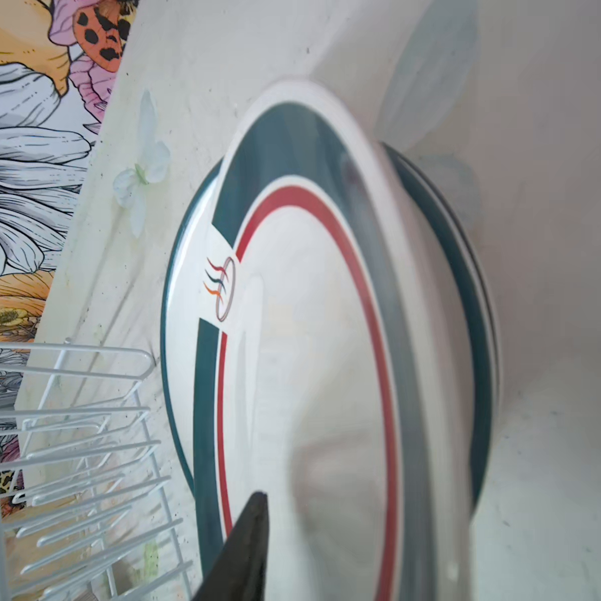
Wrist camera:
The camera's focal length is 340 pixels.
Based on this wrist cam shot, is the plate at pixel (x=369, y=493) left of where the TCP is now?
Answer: no
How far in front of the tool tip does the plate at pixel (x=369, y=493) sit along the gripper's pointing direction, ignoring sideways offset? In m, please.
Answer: Along where the gripper points, the separation between its tips and the plate at pixel (x=369, y=493) is 0.012 m.
